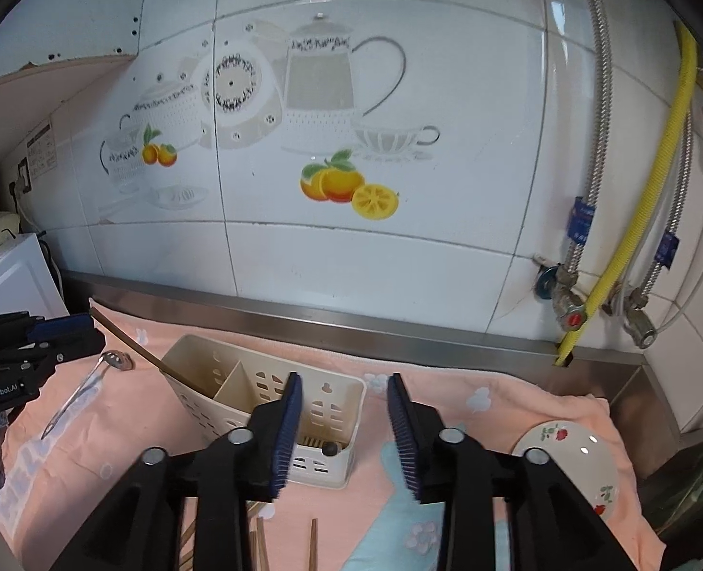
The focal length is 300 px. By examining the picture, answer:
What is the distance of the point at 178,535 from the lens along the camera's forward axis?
0.145 feet

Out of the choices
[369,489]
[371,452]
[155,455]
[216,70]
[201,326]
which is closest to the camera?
[155,455]

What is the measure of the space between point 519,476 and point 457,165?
25.6cm

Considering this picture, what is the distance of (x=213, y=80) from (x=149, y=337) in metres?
0.410

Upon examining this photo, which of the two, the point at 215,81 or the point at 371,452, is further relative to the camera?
the point at 371,452

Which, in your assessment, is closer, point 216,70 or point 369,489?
point 216,70

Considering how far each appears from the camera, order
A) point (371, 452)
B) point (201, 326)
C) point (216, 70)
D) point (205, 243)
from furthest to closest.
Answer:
1. point (201, 326)
2. point (205, 243)
3. point (371, 452)
4. point (216, 70)

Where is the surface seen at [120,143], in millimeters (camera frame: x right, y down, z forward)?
(-313, -205, 278)

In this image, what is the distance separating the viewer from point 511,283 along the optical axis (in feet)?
0.980

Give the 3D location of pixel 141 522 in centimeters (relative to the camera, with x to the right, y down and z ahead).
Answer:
(-4.7, 5.2, 3.6)

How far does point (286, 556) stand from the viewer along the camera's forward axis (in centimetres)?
19.8

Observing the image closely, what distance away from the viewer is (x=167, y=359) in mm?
242

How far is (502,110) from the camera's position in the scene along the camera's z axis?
209 millimetres

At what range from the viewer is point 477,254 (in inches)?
11.47

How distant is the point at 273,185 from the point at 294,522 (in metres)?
0.363

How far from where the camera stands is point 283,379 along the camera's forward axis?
27.0 cm

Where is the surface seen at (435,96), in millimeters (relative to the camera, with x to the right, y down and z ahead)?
(75, -170, 217)

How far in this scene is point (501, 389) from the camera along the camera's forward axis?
1.090 ft

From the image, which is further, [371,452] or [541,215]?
[371,452]

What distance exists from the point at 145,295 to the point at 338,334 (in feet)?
1.047

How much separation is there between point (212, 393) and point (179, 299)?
15.7 cm

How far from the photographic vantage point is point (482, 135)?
0.227 meters

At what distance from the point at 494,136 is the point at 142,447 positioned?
0.542m
